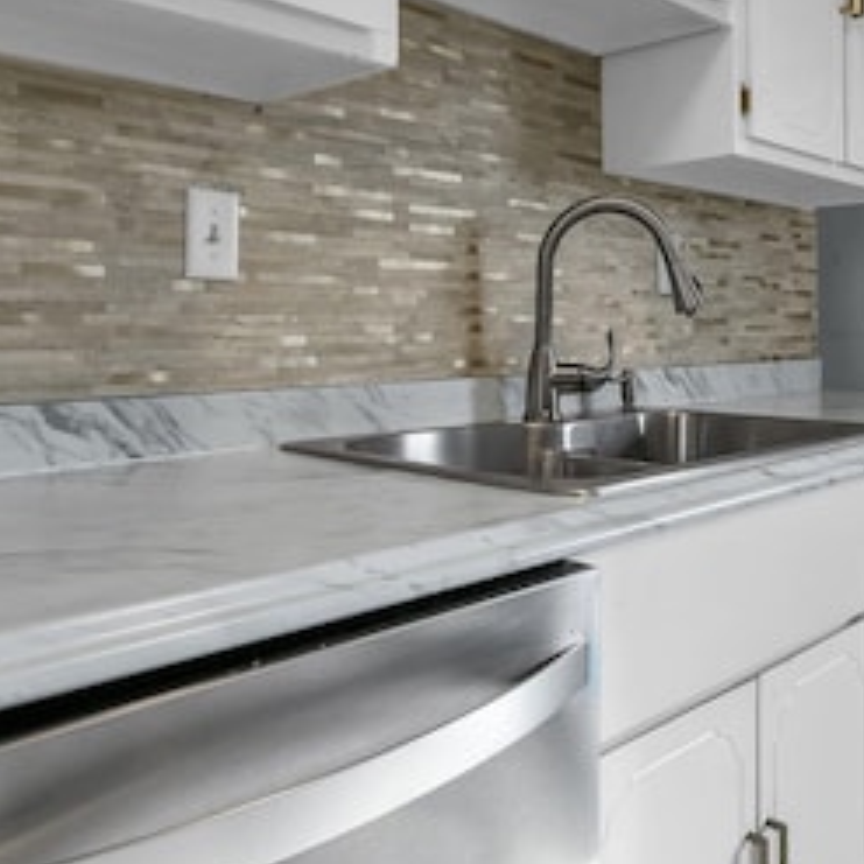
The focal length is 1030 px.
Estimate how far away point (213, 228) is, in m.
1.384
